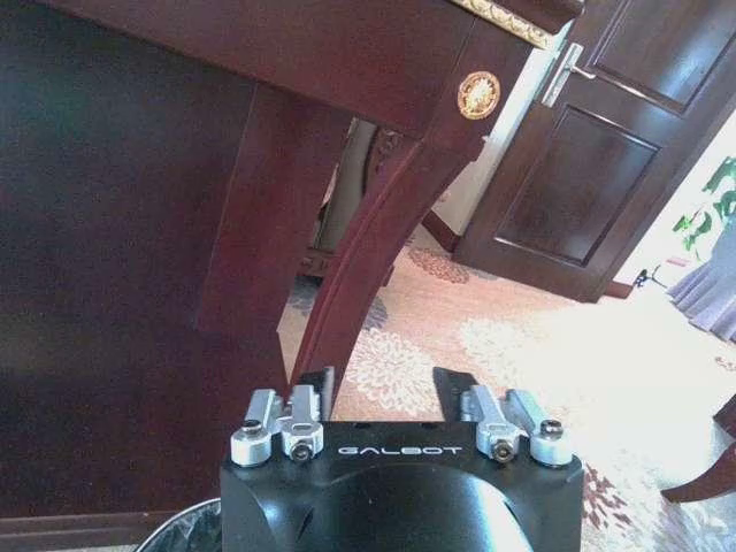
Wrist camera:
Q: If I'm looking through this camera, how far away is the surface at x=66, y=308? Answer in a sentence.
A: The range from the camera to the surface at x=66, y=308 is 754 mm.
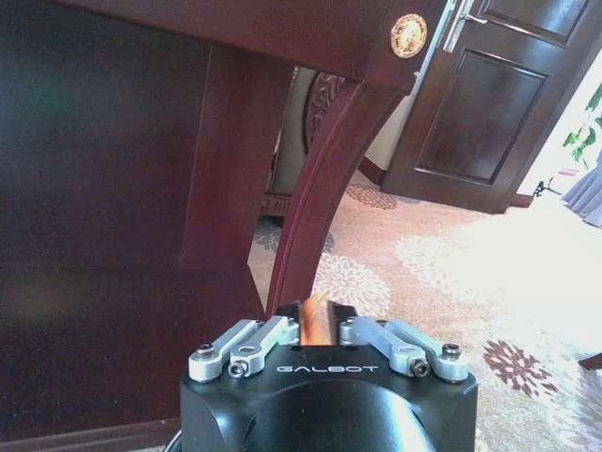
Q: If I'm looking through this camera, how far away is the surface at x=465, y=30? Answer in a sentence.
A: The range from the camera to the surface at x=465, y=30 is 1569 mm.
